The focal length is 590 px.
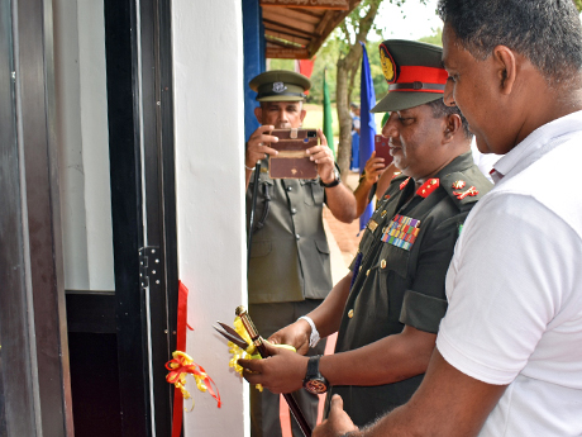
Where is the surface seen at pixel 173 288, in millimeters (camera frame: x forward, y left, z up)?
(2057, 409, -243)

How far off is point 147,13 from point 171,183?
1.86 feet

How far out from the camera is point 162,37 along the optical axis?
1999 mm

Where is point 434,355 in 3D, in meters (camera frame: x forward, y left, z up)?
(1.03, -0.25, -0.24)

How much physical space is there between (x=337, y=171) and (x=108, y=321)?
1.56m

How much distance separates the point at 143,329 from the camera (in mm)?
1871

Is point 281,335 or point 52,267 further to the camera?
point 281,335

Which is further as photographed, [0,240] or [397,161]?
[397,161]

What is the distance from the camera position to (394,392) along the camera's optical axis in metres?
1.75

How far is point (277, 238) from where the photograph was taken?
306 centimetres

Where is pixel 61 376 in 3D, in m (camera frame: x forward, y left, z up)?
(1.42, 0.56, -0.38)

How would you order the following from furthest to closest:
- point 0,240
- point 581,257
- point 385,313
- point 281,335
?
point 281,335, point 385,313, point 0,240, point 581,257

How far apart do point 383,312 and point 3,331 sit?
39.6 inches

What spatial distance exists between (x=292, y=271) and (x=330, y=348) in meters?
2.08

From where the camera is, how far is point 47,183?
1.39 meters

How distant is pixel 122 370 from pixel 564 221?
4.76ft

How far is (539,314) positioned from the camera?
0.90m

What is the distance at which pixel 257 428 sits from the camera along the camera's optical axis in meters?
3.02

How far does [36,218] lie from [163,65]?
841 mm

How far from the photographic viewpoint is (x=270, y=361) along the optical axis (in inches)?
69.7

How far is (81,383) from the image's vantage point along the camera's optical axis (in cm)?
198

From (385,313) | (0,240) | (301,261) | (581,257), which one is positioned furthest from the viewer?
(301,261)

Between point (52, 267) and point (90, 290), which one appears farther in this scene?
point (90, 290)
